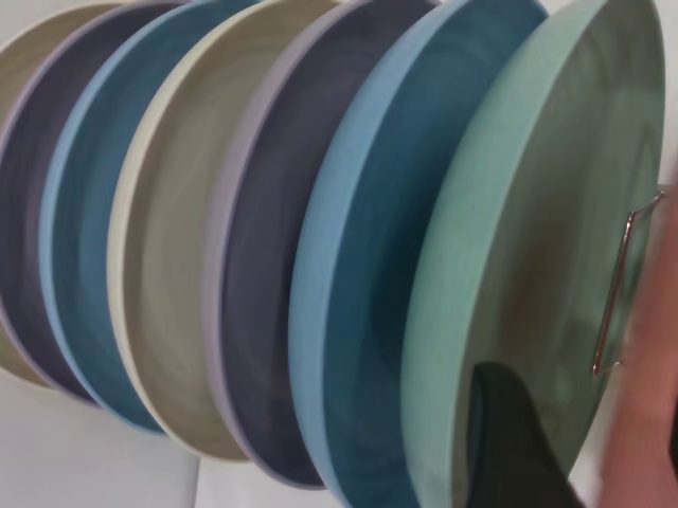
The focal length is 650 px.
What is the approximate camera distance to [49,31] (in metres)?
0.265

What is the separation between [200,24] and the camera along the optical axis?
0.809ft

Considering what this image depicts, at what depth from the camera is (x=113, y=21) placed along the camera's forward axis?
0.841 feet

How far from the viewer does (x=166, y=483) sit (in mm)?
454

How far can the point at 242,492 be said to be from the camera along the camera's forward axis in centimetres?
44.6

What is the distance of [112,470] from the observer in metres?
0.423
